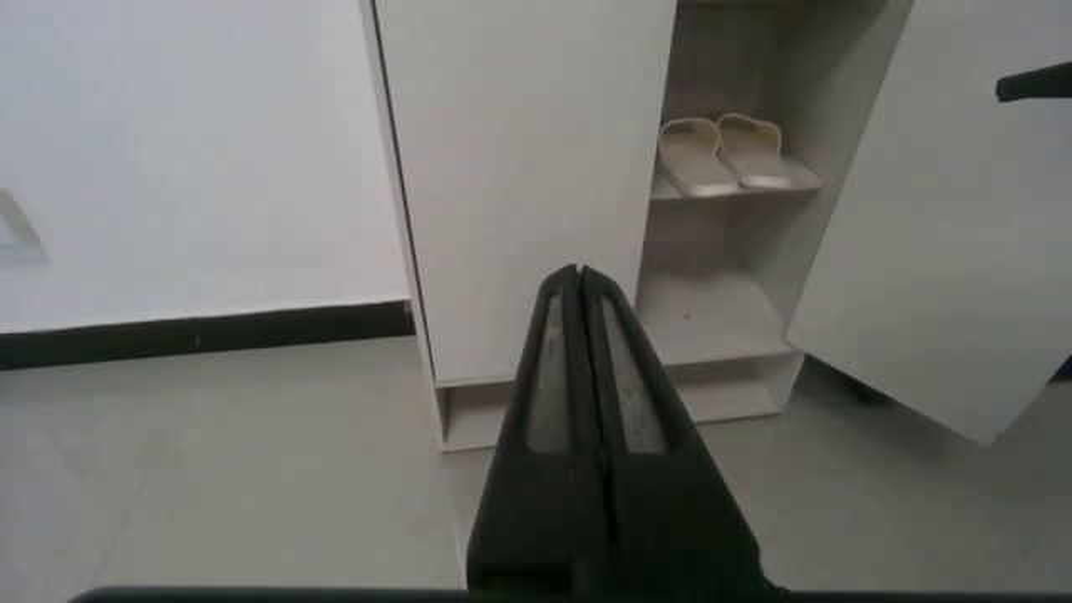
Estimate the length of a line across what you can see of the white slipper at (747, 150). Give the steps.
Physical size ≈ 8.2 cm
Edge pixels: (717, 150), (779, 150)
Apparent size = 779 - 717 = 62 px
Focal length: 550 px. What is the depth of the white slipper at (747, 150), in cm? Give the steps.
Depth = focal length · physical size / apparent size = 550 · 8.2 / 62 = 72.7 cm
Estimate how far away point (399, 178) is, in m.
0.50
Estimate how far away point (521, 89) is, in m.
0.48
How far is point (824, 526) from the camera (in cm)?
73.6
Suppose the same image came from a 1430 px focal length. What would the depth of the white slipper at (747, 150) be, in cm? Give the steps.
Depth = focal length · physical size / apparent size = 1430 · 8.2 / 62 = 189.1 cm
